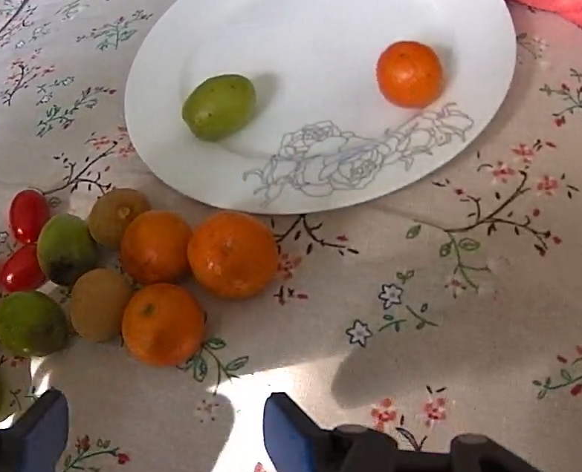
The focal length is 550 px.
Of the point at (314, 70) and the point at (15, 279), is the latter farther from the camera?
no
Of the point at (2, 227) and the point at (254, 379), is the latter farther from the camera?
no
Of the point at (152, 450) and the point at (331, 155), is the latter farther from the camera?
yes
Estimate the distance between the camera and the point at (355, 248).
8.4 inches
